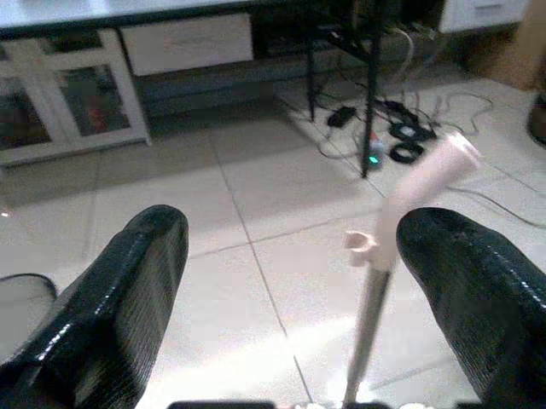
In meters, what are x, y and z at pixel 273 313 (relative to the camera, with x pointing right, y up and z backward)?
(0.000, -0.288, -0.885)

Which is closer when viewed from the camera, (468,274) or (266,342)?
(468,274)

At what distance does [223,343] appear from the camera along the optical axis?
83.3cm

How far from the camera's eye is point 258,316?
2.899ft

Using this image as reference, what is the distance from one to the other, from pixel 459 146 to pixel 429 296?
0.443ft

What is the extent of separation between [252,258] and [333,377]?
0.397m

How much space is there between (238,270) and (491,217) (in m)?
0.824

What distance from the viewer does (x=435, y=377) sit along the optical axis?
2.463ft

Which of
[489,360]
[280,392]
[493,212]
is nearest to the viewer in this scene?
[489,360]

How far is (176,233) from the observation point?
0.298 ft

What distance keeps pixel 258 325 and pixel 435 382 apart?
1.355ft

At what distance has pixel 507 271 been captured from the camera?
0.213 feet

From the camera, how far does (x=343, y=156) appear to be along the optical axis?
1441 millimetres

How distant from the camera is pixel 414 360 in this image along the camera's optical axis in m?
0.779

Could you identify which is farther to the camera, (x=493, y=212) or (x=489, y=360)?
(x=493, y=212)

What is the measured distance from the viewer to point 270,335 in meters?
0.842

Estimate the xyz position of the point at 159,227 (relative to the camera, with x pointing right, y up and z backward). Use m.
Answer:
(-0.027, -0.006, -0.083)

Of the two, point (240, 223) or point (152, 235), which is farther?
point (240, 223)

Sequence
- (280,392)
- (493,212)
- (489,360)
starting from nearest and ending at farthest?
(489,360) < (280,392) < (493,212)

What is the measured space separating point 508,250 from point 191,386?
0.829 meters

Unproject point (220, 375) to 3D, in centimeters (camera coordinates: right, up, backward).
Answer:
(-11.9, -39.1, -77.6)

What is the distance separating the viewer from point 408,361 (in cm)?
77.8

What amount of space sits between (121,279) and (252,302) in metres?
0.889
